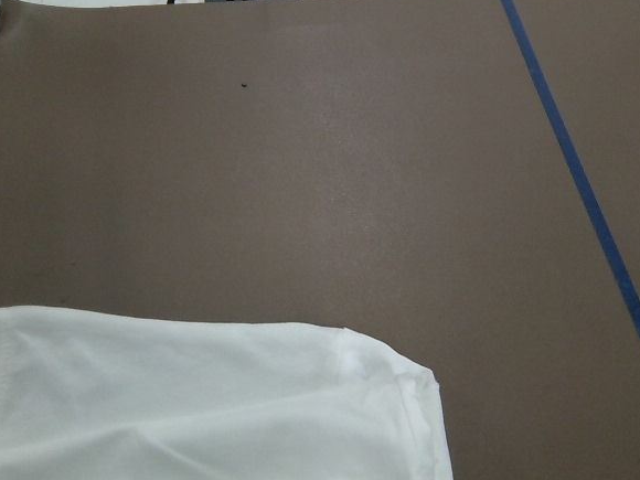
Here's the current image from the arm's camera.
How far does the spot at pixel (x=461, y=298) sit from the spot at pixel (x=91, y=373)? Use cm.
Roughly 20.3cm.

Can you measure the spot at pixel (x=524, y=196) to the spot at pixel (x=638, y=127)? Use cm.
It's about 11.5cm.

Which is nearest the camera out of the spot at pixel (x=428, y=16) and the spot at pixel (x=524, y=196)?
That would be the spot at pixel (x=524, y=196).

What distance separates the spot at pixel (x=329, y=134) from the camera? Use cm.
The camera is 33.5cm from the spot at pixel (x=329, y=134).

